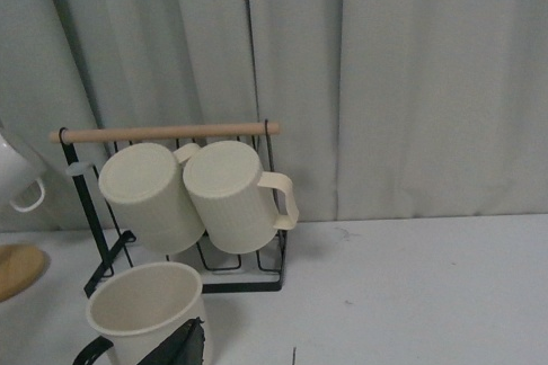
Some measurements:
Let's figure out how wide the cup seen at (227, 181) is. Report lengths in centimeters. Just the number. 8.8
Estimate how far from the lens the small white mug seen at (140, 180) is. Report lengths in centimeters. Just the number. 41.8
